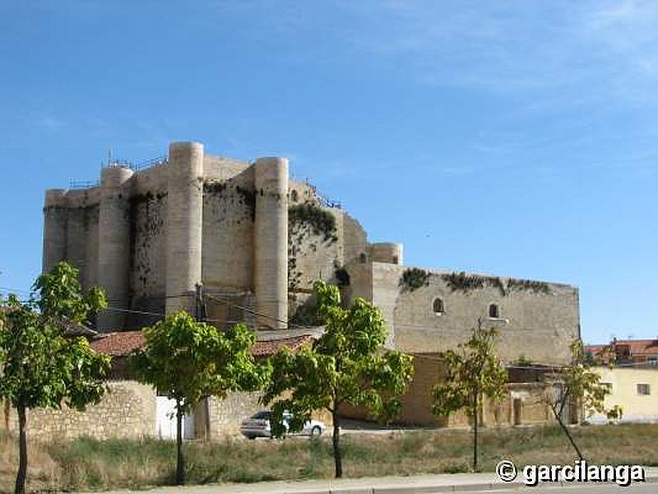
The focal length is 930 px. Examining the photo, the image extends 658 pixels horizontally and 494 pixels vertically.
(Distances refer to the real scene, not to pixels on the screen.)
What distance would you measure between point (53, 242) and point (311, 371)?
151 feet

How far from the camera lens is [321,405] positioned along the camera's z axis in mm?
21016

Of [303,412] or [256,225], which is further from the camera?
[256,225]

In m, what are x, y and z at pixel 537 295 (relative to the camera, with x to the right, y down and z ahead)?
(14.86, 3.49, 66.25)

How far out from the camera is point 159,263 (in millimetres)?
56938

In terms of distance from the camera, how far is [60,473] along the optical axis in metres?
18.9

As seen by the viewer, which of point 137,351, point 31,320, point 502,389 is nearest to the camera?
point 31,320

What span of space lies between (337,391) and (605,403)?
29.1m

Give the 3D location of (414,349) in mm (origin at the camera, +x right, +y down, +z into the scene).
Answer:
(5449, 6491, 58938)

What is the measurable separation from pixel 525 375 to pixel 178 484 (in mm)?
38870

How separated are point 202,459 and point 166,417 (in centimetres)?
660

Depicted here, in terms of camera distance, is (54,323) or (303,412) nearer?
(54,323)

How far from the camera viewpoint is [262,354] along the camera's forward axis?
3684cm

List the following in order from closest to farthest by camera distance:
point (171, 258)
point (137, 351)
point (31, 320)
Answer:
1. point (31, 320)
2. point (137, 351)
3. point (171, 258)

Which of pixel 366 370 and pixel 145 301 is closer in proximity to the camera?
pixel 366 370

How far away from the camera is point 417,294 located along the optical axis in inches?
2352

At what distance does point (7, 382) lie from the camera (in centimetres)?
1628

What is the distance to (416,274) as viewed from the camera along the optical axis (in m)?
59.8

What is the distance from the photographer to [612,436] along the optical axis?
3130 centimetres

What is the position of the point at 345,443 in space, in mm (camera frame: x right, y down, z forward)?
(505, 5875, 27844)

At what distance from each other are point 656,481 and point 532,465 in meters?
3.59

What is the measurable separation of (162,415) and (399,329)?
31265mm

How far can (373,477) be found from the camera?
67.2 ft
